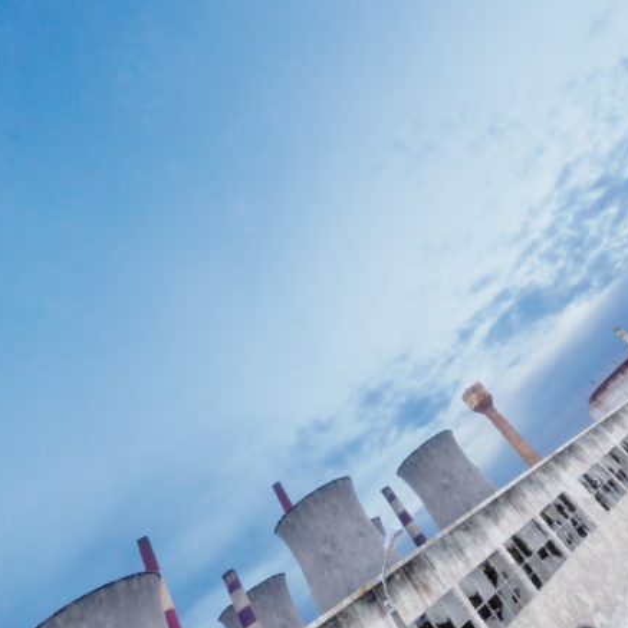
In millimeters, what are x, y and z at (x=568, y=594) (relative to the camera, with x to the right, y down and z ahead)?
(13187, 14330, 22790)

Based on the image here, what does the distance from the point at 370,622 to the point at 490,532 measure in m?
8.94

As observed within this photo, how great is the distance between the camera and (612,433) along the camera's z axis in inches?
1394

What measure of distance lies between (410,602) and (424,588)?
1064mm

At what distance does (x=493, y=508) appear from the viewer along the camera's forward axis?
2539cm

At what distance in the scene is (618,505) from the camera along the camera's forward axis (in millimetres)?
29152

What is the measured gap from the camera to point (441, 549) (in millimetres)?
22355

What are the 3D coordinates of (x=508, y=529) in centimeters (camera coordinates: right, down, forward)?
(1082, 1179, 2460)

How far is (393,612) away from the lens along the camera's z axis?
14863mm

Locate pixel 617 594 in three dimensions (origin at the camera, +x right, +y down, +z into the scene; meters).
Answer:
(16.54, 15.14, 23.78)

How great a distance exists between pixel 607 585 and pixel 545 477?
6.36 m

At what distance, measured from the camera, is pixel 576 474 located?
30.0 meters

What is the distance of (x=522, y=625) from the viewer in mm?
20756

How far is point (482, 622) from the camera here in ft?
66.4

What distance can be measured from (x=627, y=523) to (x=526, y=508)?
8.17 m

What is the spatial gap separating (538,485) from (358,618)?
15447mm

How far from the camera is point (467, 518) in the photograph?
2379cm
